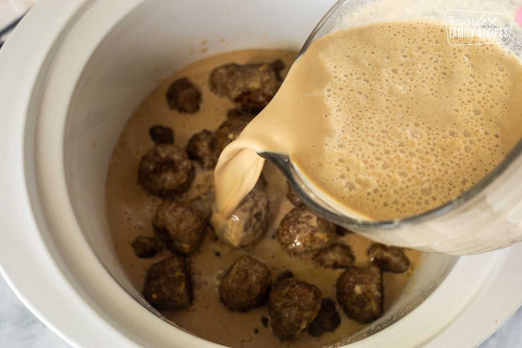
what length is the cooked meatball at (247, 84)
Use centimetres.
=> ~4.7 centimetres.
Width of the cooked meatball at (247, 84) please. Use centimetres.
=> ~3.1 centimetres.
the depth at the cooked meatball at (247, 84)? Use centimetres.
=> ~46.9 centimetres.
